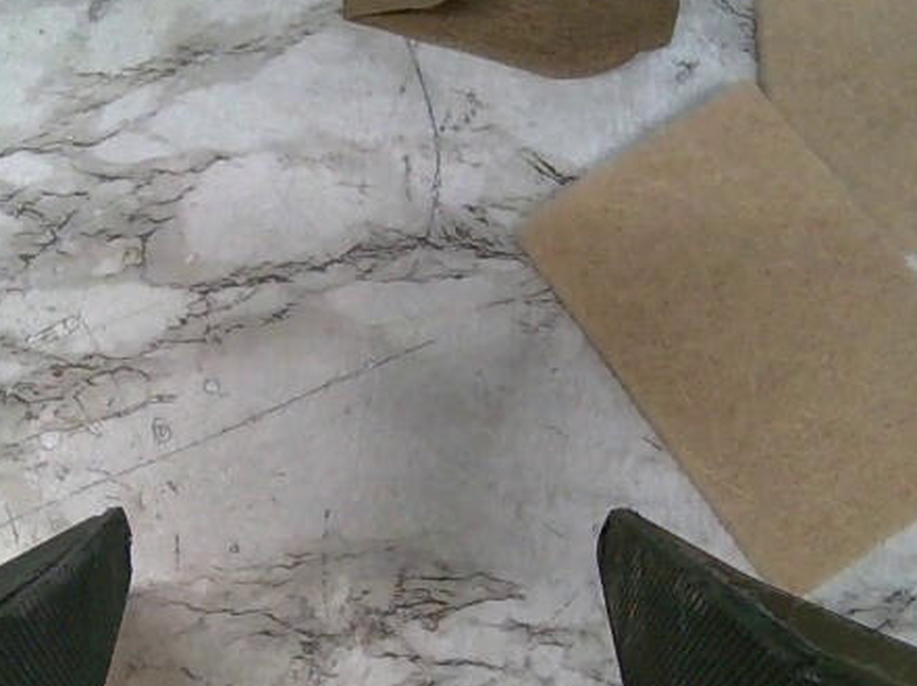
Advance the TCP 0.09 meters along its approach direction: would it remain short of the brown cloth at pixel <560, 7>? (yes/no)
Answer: yes
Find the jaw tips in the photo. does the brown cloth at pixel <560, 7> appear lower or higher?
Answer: higher
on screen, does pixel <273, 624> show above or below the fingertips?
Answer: below
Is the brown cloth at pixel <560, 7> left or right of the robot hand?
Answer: right
